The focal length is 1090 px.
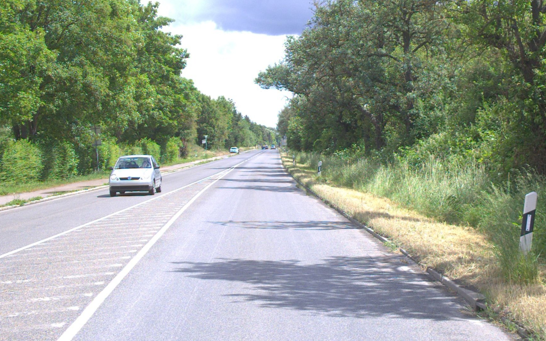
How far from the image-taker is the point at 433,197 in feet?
84.1

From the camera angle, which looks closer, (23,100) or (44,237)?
(44,237)

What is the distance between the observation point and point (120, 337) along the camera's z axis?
357 inches

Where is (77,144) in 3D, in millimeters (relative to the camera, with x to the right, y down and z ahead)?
(-10989, -1448, 61246)

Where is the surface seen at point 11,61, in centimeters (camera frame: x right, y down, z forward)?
(-1049, -436, 4356)

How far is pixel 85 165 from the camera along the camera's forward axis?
201ft

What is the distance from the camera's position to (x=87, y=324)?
9526mm

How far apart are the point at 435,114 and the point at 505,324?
113ft

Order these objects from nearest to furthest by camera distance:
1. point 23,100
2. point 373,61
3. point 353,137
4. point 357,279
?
point 357,279
point 373,61
point 23,100
point 353,137

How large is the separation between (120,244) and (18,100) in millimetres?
29105

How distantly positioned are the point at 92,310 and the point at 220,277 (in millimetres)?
3144

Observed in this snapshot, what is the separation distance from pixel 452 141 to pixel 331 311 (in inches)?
1110

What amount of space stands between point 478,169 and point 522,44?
24.1 ft

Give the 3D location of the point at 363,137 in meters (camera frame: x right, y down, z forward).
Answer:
(6.35, -2.33, 76.21)

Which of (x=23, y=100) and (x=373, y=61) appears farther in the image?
(x=23, y=100)

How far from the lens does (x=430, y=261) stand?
14.8 m

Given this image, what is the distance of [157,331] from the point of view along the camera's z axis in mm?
9288

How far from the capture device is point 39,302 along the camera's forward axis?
10.9 meters

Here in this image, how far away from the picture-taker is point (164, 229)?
2127 cm

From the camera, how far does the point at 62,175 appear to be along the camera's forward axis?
56.0 m

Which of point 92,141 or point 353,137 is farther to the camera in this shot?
point 353,137

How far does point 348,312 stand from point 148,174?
94.7 feet

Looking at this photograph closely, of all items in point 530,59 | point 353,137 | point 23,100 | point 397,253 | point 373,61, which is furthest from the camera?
point 353,137
